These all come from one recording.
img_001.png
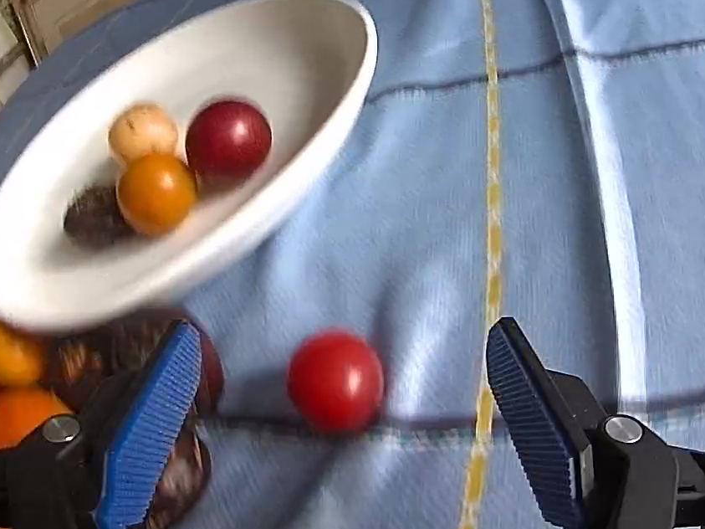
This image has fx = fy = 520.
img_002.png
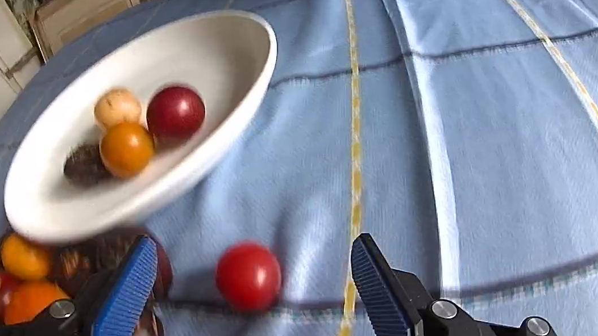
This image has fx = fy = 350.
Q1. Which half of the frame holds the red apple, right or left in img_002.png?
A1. Left.

